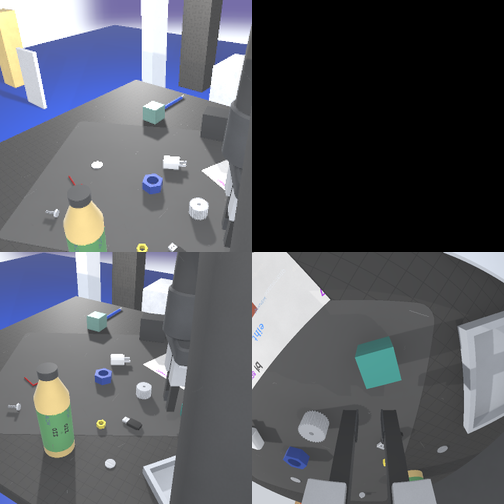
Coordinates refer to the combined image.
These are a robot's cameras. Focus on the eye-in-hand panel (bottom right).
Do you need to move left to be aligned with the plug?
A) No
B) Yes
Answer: B
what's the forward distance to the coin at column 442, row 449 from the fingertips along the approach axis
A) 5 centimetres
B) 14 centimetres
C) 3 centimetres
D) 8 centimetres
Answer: C
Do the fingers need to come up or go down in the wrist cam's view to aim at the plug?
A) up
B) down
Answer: B
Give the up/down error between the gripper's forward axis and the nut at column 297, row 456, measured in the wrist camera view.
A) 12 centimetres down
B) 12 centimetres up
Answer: A
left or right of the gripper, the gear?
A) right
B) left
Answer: B
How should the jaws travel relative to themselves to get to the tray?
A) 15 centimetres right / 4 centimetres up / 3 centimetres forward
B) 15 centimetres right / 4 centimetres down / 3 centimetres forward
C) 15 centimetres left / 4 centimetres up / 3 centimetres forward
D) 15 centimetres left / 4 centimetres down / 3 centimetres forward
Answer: A
